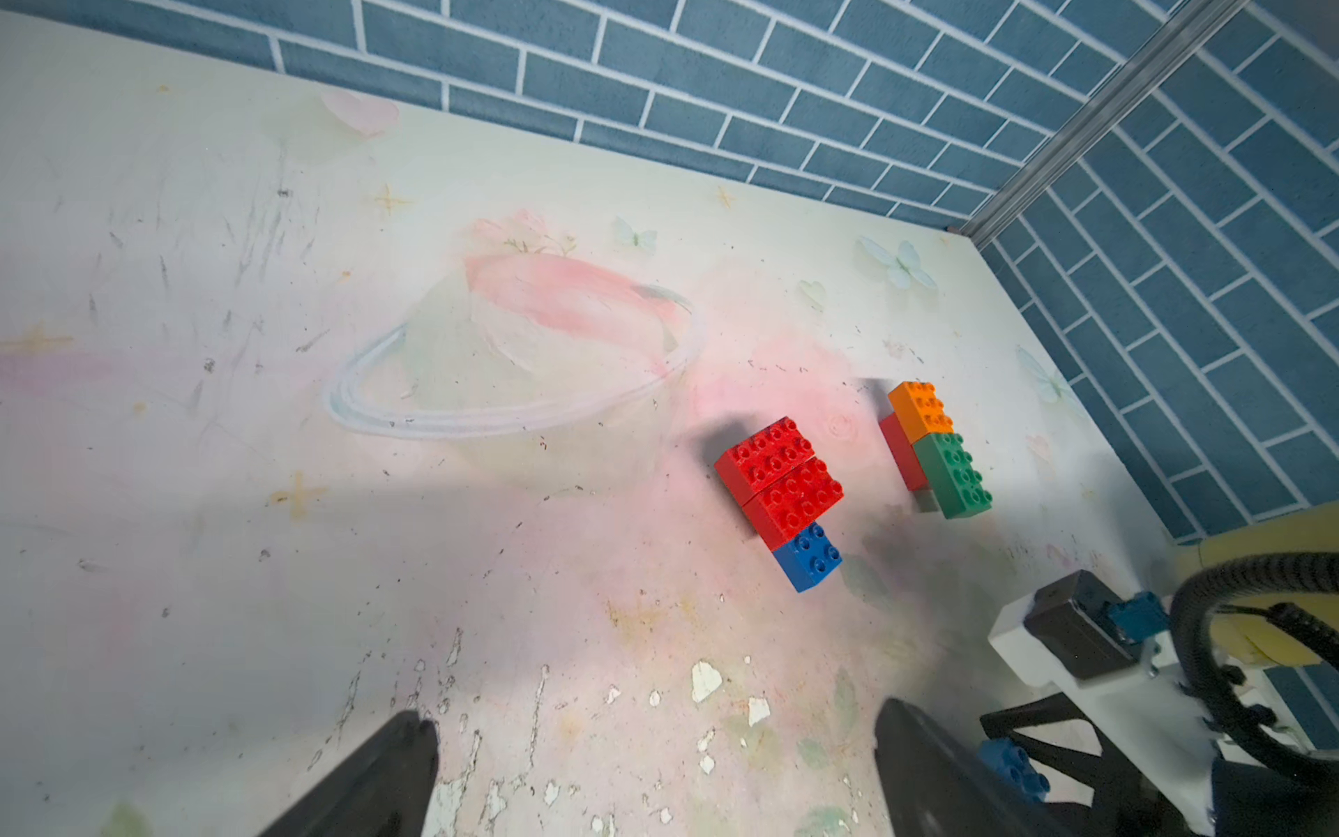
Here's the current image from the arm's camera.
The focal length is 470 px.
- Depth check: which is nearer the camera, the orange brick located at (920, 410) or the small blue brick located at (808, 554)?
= small blue brick
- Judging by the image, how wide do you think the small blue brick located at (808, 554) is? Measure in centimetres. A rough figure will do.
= 3
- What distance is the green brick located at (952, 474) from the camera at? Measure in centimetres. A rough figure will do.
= 36
